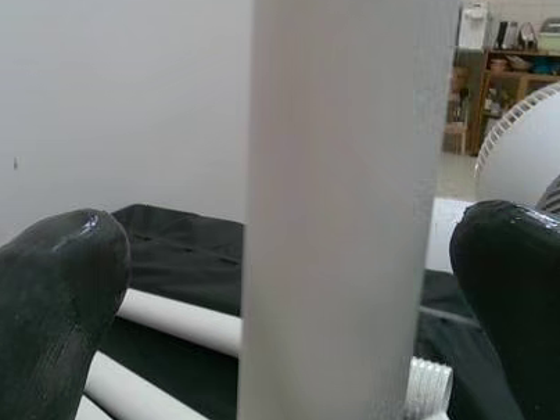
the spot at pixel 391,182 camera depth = 3.6 inches
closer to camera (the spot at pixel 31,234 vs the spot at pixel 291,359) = the spot at pixel 31,234
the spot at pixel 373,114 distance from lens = 3.5 inches
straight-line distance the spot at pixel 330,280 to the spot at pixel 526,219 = 1.2 inches
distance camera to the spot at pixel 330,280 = 3.7 inches
